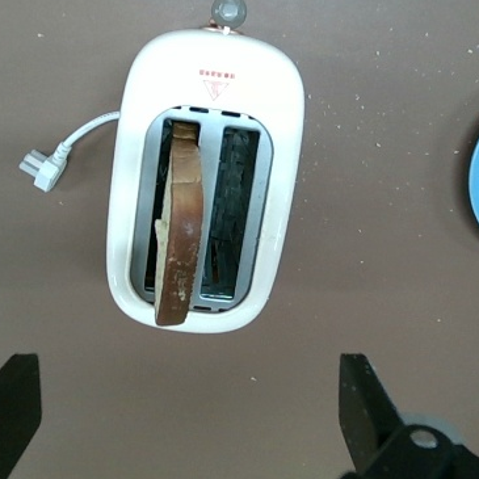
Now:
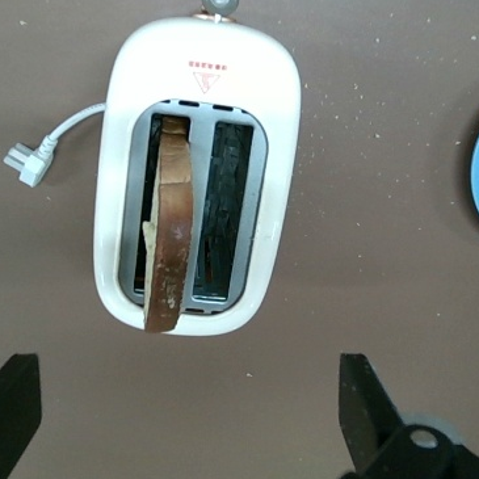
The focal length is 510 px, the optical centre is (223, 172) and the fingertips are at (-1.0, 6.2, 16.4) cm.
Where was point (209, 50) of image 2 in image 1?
[218, 60]
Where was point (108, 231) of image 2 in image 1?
[120, 235]
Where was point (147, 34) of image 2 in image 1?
[160, 45]
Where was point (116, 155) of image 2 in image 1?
[129, 159]
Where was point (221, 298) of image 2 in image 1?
[227, 297]
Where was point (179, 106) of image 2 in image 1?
[189, 112]
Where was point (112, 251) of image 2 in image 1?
[123, 255]
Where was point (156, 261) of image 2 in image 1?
[167, 256]
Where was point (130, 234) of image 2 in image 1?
[141, 237]
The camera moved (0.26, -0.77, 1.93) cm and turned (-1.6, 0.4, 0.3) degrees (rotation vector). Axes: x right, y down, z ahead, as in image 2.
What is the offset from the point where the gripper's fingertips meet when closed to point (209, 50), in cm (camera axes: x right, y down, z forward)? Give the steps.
Match in image 1: (218, 60)
Lens distortion: small
Corrected for the turn = (218, 60) rotated by (1.6, -0.4, -0.3) degrees = (214, 45)
Parallax in x = 214 − 209 = 5 px, too small to triangulate
Depth ≈ 31.4 cm
Right of the camera = (x − centre x) × depth ÷ focal length = (209 − 223) × 31.4 ÷ 510 = -0.9 cm
Down from the camera = (y − centre y) × depth ÷ focal length = (50 − 172) × 31.4 ÷ 510 = -7.5 cm
Offset = (right, down, depth) − fingertips = (-0.9, -7.5, 31.4) − (-1.0, 6.2, 16.4) = (0.1, -13.7, 15.0) cm
Between the fingers? no
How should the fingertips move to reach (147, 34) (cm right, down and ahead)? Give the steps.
Match in image 1: (160, 45)
Lens distortion: small
Corrected for the turn = (160, 45) rotated by (1.6, -0.4, -0.3) degrees = (155, 30)
Parallax in x = 155 − 147 = 8 px, too small to triangulate
Depth ≈ 31.6 cm
Right of the camera = (x − centre x) × depth ÷ focal length = (147 − 223) × 31.6 ÷ 510 = -4.7 cm
Down from the camera = (y − centre y) × depth ÷ focal length = (34 − 172) × 31.6 ÷ 510 = -8.6 cm
Offset = (right, down, depth) − fingertips = (-4.7, -8.6, 31.6) − (-1.0, 6.2, 16.4) = (-3.7, -14.8, 15.2) cm
Between the fingers? no
